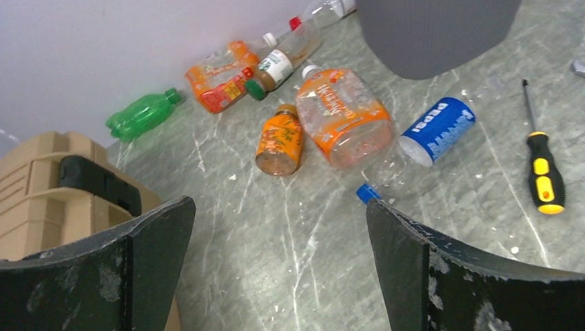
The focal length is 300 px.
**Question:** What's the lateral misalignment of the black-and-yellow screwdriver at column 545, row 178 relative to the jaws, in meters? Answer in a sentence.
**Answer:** To line the gripper up with the black-and-yellow screwdriver at column 545, row 178, it needs to move 0.283 meters to the right.

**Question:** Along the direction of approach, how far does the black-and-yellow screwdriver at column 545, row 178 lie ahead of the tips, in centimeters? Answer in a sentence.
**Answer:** In the gripper's forward direction, the gap from the tips to the black-and-yellow screwdriver at column 545, row 178 measures 11.6 centimeters.

